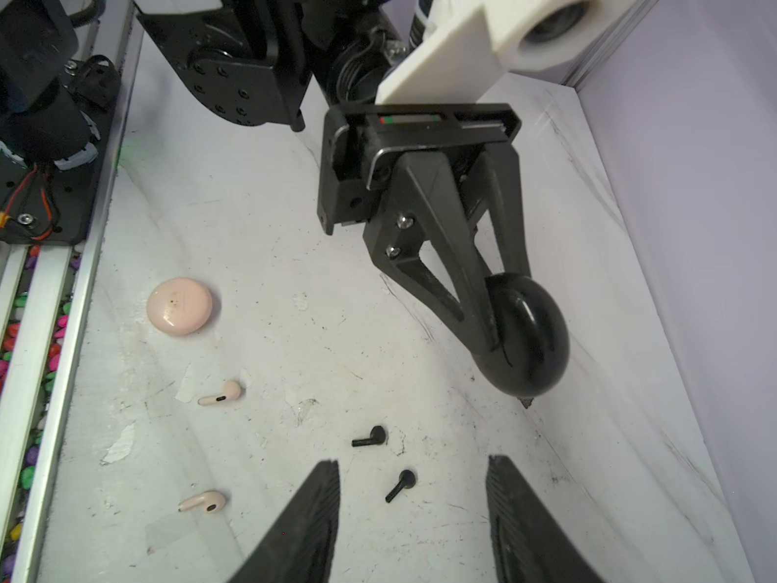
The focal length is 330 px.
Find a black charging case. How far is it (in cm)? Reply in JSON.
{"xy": [526, 342], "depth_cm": 12.5}
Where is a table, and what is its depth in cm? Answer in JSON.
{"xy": [302, 332], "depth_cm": 33.8}
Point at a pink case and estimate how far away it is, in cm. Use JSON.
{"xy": [180, 306], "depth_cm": 29.3}
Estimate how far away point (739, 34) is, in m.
0.447
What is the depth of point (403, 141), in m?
0.133
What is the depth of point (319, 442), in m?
0.309
